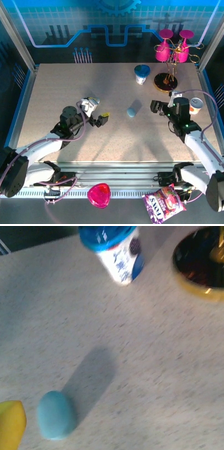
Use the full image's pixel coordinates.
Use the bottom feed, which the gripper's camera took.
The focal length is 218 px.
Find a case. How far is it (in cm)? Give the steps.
Location: (56, 415)
Endpoints: (53, 390), (59, 439)
Size in the image = √((59 − 53)² + (439 − 390)²) = 49 px
Physical size ≈ 6.0 cm
Distance from the camera = focal length × physical size ÷ size in the image = 218 × 6.0 ÷ 49 = 26.7 cm
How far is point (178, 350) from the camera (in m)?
0.28
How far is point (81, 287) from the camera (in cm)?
41.1
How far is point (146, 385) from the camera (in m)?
0.27
